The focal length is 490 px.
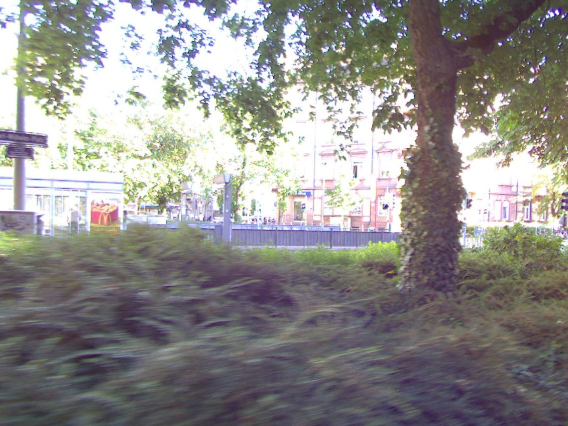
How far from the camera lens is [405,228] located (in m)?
5.95

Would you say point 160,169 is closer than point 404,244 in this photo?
No

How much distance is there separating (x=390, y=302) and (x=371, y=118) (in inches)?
106

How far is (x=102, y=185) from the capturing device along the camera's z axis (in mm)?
19567

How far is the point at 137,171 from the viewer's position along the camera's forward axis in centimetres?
3629

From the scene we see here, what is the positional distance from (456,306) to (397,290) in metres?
0.99

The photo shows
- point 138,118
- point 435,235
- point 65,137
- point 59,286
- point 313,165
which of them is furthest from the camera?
point 313,165

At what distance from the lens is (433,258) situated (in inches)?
228

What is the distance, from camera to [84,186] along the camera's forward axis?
19.3 m

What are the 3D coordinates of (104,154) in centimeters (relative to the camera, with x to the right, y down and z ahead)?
(-1320, -414, 3604)

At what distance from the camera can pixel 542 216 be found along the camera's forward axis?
56.6 metres

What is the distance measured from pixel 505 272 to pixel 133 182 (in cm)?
3346

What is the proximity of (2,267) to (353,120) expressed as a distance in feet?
24.5

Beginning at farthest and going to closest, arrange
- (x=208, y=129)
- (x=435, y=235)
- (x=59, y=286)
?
(x=208, y=129) > (x=435, y=235) > (x=59, y=286)

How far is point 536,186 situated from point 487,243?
1915 inches

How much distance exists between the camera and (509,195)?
54387 mm

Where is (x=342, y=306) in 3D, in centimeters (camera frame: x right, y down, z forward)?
(64, 98, 531)

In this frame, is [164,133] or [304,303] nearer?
[304,303]

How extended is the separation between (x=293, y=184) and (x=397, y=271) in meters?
45.1

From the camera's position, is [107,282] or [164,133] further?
[164,133]

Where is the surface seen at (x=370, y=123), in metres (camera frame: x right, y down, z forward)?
(1.29, -1.28, 7.39)

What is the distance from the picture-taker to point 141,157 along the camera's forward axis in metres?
37.0

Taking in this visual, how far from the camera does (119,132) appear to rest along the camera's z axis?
36832 mm
